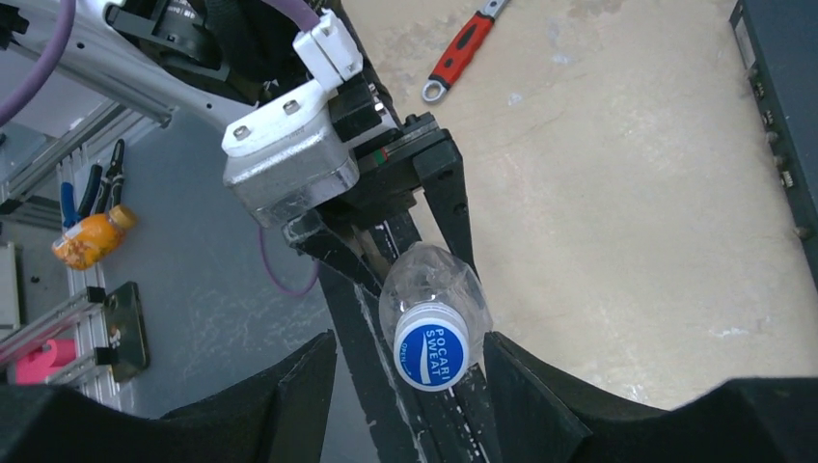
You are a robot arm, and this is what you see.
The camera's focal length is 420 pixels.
If a short strip of tape had to go all the way around its width, which is it less likely to reach around, the blue-and-white cap at (430, 347) or the bottle at (92, 238)? The bottle
Dragging the mouse pointer from the blue-and-white cap at (430, 347) to the bottle at (92, 238) in this image, which way would it move, left or right? Left
Looking at a see-through print of this image from behind, is the bottle at (92, 238) to the left or right of the blue-and-white cap at (430, 347)? Right
Is it a mistake to think the bottle at (92, 238) is larger in real life than the blue-and-white cap at (430, 347)? No
